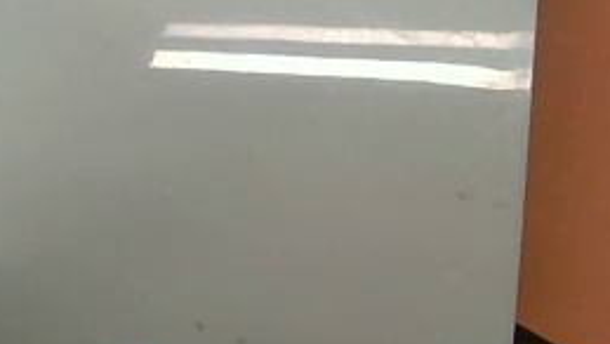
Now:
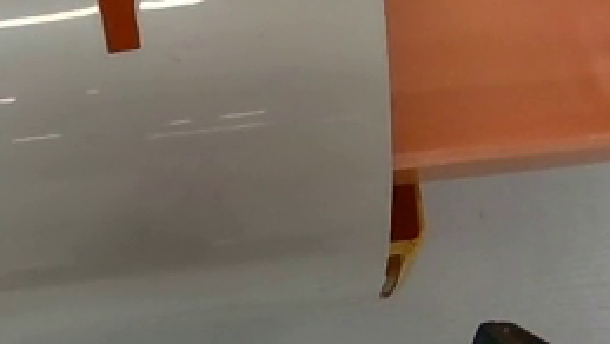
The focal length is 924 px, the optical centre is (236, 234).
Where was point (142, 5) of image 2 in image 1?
out of view
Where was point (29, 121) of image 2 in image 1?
out of view
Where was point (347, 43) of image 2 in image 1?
out of view
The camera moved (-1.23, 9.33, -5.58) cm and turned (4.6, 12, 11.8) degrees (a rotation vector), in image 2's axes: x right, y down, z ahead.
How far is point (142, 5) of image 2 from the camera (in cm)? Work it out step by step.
Match in image 1: out of view, so can't triangulate
Depth by eye ≈ 18.9 cm
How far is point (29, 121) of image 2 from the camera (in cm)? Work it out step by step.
Match in image 1: out of view, so can't triangulate
Depth by eye ≈ 19.6 cm
